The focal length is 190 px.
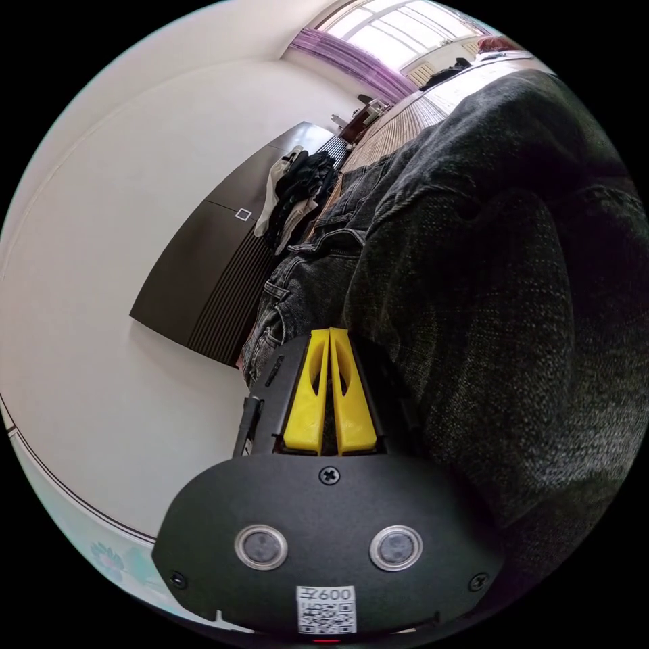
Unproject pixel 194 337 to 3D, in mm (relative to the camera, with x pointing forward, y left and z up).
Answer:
(772, 621, -34)

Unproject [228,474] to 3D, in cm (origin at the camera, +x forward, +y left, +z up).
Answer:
(4.4, 3.0, -4.4)

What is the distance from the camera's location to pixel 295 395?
3.14 inches

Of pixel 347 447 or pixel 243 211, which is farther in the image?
pixel 243 211

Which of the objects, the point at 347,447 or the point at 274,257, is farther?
the point at 274,257

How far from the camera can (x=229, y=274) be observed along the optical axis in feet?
2.862

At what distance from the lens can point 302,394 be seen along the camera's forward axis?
80 mm

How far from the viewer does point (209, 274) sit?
0.827 meters

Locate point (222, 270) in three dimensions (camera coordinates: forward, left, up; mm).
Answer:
(857, 529, 306)

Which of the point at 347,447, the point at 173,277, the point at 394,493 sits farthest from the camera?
the point at 173,277

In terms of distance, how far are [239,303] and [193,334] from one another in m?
0.274

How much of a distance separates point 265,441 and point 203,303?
951 mm

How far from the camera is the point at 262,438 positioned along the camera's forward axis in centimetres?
6.1

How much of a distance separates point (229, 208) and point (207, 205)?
0.467 feet

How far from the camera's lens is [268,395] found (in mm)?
78

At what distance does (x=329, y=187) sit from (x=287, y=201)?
0.698 ft

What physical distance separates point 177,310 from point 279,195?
2.266ft

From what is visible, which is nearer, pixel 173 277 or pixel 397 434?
pixel 397 434

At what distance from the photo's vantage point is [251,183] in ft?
3.214

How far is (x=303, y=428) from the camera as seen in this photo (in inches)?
2.64

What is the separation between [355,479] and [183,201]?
143.2 cm

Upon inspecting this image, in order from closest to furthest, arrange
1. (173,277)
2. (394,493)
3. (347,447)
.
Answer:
1. (394,493)
2. (347,447)
3. (173,277)

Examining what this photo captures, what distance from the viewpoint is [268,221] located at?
2.456ft
